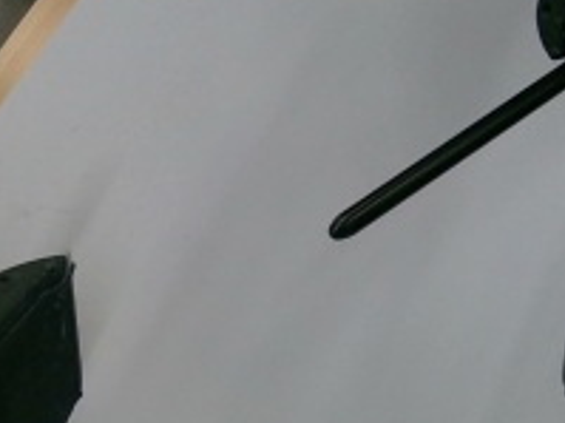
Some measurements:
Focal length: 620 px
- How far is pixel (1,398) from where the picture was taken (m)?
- 0.070m
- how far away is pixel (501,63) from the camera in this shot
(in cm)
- 27.9cm
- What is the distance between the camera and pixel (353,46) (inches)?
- 12.7in
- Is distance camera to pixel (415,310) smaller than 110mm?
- No
